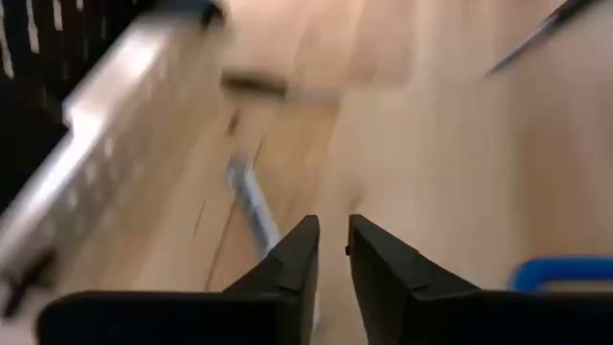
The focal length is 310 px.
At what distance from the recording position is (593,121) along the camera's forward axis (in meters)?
0.168

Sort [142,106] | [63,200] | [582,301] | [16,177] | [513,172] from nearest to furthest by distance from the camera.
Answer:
[582,301] < [16,177] < [513,172] < [63,200] < [142,106]

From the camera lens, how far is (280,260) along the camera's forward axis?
7.0cm

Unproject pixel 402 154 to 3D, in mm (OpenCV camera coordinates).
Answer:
(54, -12, 178)

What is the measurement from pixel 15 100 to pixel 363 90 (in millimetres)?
183

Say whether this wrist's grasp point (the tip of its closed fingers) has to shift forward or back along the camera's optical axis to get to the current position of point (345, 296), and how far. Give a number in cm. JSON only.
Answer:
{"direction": "forward", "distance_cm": 3.4}

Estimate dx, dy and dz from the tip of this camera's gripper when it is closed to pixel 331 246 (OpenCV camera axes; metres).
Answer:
(0.002, 0.017, 0.048)

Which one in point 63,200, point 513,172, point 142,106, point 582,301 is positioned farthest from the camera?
point 142,106

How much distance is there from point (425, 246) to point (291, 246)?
0.311ft

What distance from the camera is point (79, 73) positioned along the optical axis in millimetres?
242

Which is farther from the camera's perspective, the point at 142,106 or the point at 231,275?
the point at 142,106

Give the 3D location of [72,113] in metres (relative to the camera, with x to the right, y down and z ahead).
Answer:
(-0.197, -0.051, 0.257)

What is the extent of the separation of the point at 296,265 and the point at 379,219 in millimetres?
100

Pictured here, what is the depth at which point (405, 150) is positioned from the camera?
0.179m

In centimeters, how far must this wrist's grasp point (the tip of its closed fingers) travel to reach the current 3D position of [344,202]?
6.0

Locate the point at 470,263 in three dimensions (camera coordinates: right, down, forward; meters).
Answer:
(0.074, 0.040, 0.141)

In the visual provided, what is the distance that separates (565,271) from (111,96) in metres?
0.323

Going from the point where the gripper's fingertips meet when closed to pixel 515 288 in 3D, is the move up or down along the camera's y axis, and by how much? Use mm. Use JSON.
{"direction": "down", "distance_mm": 29}

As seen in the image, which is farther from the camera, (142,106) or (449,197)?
(142,106)

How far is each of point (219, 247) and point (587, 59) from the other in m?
0.248

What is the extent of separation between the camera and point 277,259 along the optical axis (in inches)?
2.79

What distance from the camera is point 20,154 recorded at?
13.7 cm

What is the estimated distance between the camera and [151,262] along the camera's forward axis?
6.72 inches

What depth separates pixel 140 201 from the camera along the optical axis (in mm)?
194

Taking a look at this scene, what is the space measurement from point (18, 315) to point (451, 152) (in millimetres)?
254

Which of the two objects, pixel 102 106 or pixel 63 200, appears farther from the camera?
pixel 102 106

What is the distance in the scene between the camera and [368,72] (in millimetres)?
219
